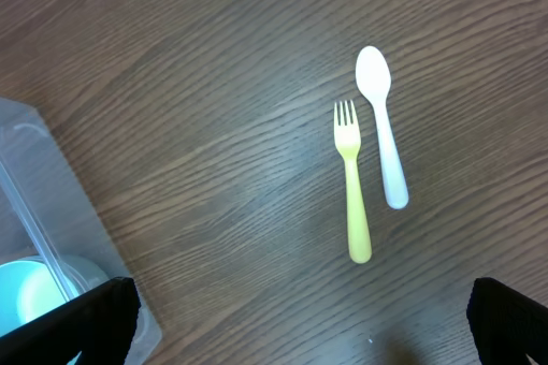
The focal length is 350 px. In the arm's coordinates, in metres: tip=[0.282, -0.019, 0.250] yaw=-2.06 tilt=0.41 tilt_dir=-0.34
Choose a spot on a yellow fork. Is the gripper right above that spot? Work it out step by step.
Yellow fork: at (347, 132)
Spot straight below the gripper: (315, 199)
Gap right in the image ≈ 0.030 m
Gap up in the image ≈ 0.068 m
Image right, in the arm's axes = (cos(yaw), sin(yaw)) = (cos(-2.06), sin(-2.06)) = (-0.470, -0.883)
Image up, in the arm's axes = (-sin(yaw), cos(yaw)) = (0.883, -0.470)
Move = gap right · image right + gap up · image up = 0.030 · (-0.470, -0.883) + 0.068 · (0.883, -0.470) = (0.046, -0.058) m
New position = tip + move = (0.282, -0.019) + (0.046, -0.058) = (0.328, -0.077) m
Distance to move = √(0.046² + (-0.058)²) = 0.074 m
Lined up (within 0.02 m)? 0.074 ≥ 0.02, so no
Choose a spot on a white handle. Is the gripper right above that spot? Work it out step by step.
White handle: at (392, 171)
Spot straight below the gripper: (315, 199)
Gap right in the image ≈ 0.075 m
Gap up in the image ≈ 0.030 m
Image right, in the arm's axes = (cos(yaw), sin(yaw)) = (cos(-2.06), sin(-2.06)) = (-0.470, -0.883)
Image up, in the arm's axes = (-sin(yaw), cos(yaw)) = (0.883, -0.470)
Move = gap right · image right + gap up · image up = 0.075 · (-0.470, -0.883) + 0.030 · (0.883, -0.470) = (-0.009, -0.080) m
New position = tip + move = (0.282, -0.019) + (-0.009, -0.080) = (0.273, -0.099) m
Distance to move = √((-0.009)² + (-0.080)²) = 0.081 m
Lined up (within 0.02 m)? 0.081 ≥ 0.02, so no
